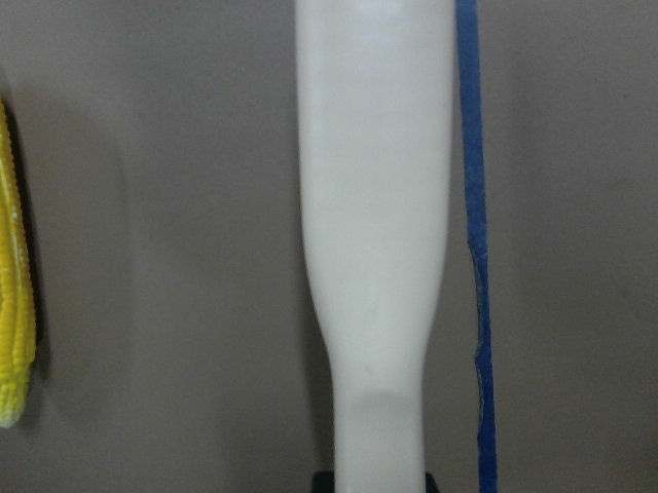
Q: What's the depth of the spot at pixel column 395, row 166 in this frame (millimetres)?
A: 111
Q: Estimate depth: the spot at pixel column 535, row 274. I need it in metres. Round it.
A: 0.25
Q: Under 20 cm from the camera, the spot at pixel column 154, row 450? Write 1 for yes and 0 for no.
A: 0
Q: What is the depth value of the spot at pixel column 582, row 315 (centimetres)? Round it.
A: 25
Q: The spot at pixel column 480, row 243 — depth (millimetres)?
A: 246
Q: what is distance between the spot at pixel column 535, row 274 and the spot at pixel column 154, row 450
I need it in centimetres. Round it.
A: 24
